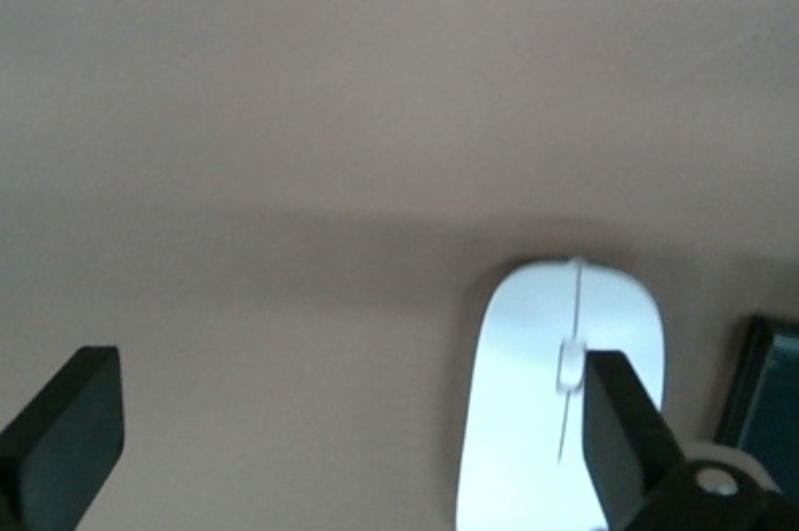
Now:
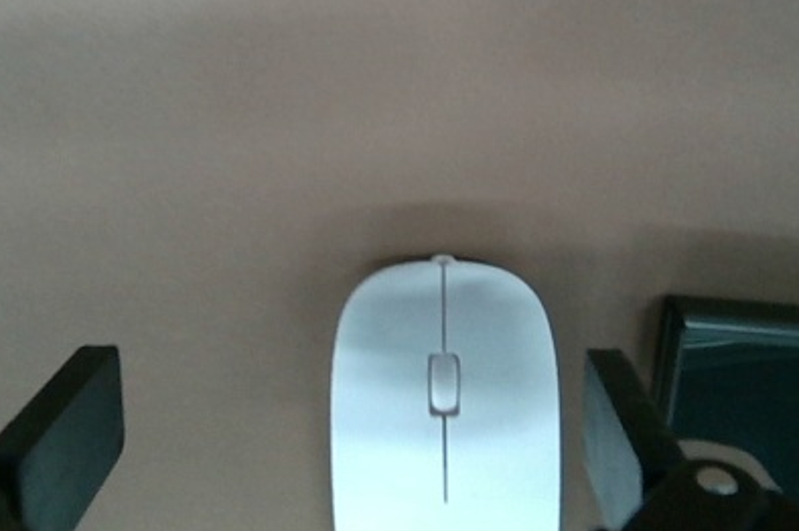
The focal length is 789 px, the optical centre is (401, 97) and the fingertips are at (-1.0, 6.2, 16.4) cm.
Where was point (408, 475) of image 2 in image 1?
[533, 439]
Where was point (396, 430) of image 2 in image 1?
[528, 400]
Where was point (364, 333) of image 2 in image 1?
[510, 314]
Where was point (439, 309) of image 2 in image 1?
[573, 302]
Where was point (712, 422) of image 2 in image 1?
[782, 433]
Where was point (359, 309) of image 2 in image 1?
[507, 294]
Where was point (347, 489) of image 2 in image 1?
[480, 444]
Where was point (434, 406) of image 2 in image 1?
[561, 384]
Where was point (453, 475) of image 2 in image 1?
[569, 443]
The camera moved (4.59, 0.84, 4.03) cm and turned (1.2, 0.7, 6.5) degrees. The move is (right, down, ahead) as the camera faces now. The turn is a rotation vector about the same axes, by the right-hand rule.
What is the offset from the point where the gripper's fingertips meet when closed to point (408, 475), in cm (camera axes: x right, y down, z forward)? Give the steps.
Match in image 1: (533, 439)
Lens distortion: small
Without the rotation = (533, 439) rotated by (-1.2, -0.7, -6.5) degrees = (563, 441)
Parallax in x = 563 - 408 = 155 px
Pixels from centre = 563 - 401 = 162 px
Depth = (focal length * move right - pixels from centre * move ahead) / parallax = (789 * 4.59 - 162 * 4.03) / 155 = (3621.51 - 652.86) / 155 = 2968.65 / 155 = 19.2 cm
Right of the camera = (x - centre x) * depth / focal length = (408 - 401) * 19.2 / 789 = 0.2 cm
Down from the camera = (y - centre y) * depth / focal length = (475 - 97) * 19.2 / 789 = 9.2 cm
Offset = (right, down, depth) - fingertips = (0.2, 9.2, 19.2) - (-1.0, 6.2, 16.4) = (1.2, 3.0, 2.8) cm
Between the fingers? no
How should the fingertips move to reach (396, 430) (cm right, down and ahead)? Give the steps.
Match in image 1: (528, 400)
Lens distortion: small
Without the rotation = (528, 400) rotated by (-1.2, -0.7, -6.5) degrees = (554, 402)
Parallax in x = 554 - 396 = 158 px
Pixels from centre = 554 - 401 = 153 px
Depth = (focal length * move right - pixels from centre * move ahead) / parallax = (789 * 4.59 - 153 * 4.03) / 158 = (3621.51 - 616.59) / 158 = 3004.92 / 158 = 19.0 cm
Right of the camera = (x - centre x) * depth / focal length = (396 - 401) * 19.0 / 789 = -0.1 cm
Down from the camera = (y - centre y) * depth / focal length = (430 - 97) * 19.0 / 789 = 8.0 cm
Offset = (right, down, depth) - fingertips = (-0.1, 8.0, 19.0) - (-1.0, 6.2, 16.4) = (0.9, 1.8, 2.6) cm
Between the fingers? no
